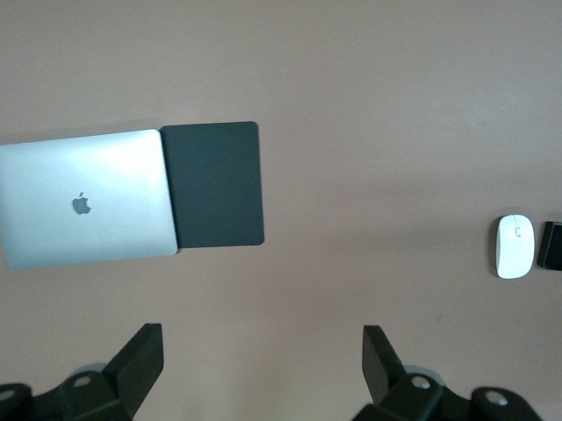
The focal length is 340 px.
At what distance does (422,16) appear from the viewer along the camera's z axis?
20.80 inches

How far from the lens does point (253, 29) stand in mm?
531

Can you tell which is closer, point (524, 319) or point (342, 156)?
point (342, 156)

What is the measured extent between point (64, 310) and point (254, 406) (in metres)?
0.39

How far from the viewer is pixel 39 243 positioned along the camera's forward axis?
57.8cm

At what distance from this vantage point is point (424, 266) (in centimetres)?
59.4

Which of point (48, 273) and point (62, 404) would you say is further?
point (48, 273)

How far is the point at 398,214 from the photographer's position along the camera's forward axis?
0.58m

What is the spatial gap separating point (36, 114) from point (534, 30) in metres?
0.81

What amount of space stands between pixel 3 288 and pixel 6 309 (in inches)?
1.50

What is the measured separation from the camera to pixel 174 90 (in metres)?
0.55

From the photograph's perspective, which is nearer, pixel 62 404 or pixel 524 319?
pixel 62 404

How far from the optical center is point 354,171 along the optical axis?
1.861 ft

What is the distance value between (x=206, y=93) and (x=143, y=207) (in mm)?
215

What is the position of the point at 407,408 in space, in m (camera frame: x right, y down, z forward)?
(0.033, 0.052, 0.090)

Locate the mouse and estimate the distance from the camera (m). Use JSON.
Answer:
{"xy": [514, 247], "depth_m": 0.565}

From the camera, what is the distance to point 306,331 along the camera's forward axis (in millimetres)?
612

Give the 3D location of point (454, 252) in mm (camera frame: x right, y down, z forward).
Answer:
(298, 66, 590)
